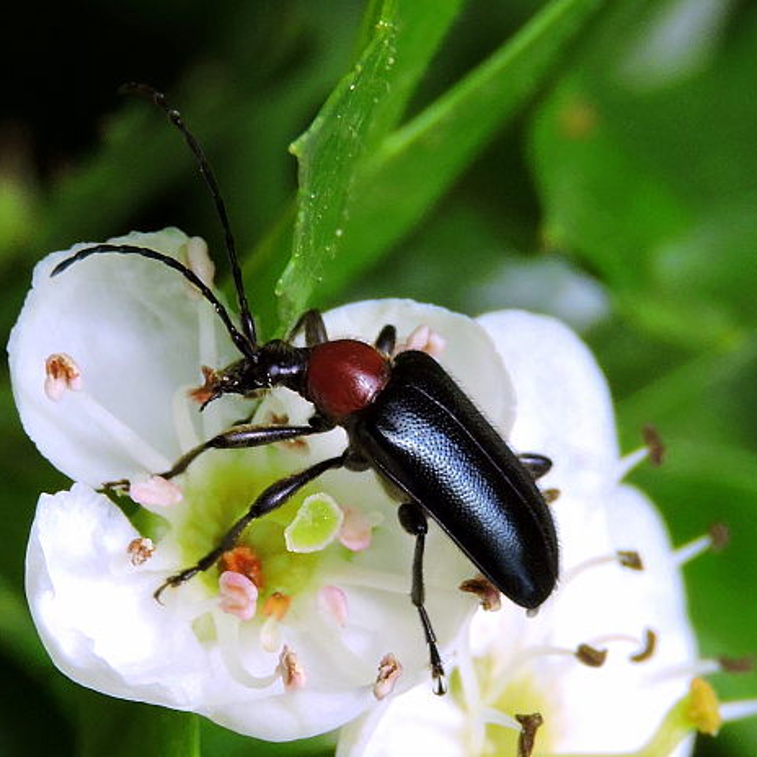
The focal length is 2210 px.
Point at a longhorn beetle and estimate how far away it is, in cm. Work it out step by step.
Position in the image: (380, 436)
Edges: (126, 88), (552, 588)
Span in the image = sqrt((552 - 126)^2 + (588 - 88)^2) = 657 px
Real span: about 1.4 cm
Distance from the camera = focal length * real span / span in the image = 2210 * 1.4 / 657 = 4.7 cm
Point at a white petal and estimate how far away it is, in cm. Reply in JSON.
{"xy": [113, 359], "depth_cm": 4.7}
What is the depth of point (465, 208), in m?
0.06
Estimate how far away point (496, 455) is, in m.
0.05
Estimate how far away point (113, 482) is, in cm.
4.6
